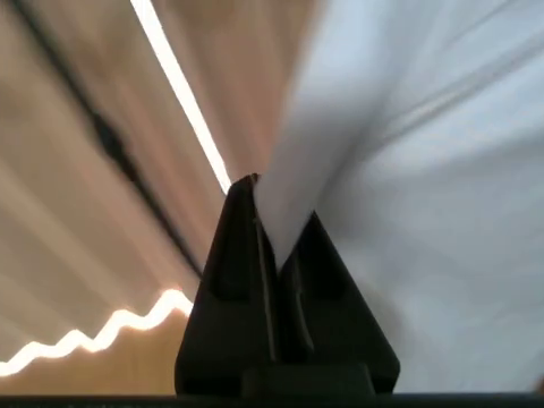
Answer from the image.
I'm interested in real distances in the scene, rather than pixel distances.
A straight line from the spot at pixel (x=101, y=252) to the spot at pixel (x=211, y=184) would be 0.324 meters long.
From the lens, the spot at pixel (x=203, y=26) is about 0.572 meters away.
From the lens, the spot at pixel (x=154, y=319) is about 1.070 meters away.
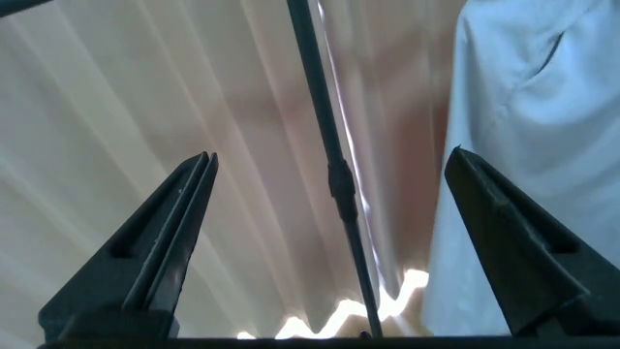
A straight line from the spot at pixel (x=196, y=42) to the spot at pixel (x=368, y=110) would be 0.331 meters long.
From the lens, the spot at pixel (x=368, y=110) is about 0.617 meters away.
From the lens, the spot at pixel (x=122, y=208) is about 0.617 meters away.
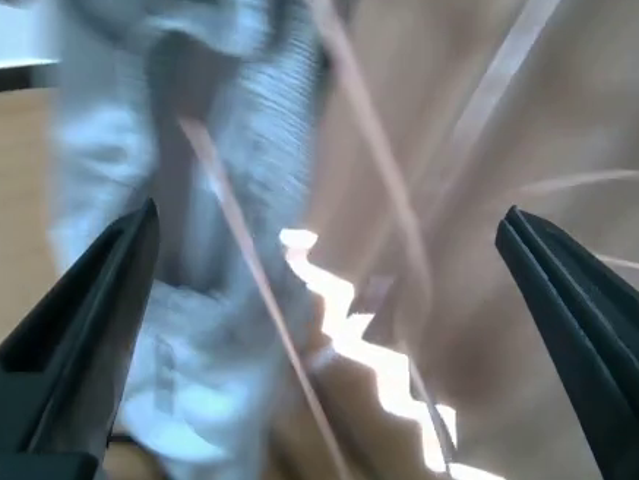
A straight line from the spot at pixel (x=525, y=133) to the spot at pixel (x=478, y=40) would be 0.139 meters long.
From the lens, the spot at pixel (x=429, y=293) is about 0.953 meters away.
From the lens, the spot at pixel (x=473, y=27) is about 0.637 meters away.
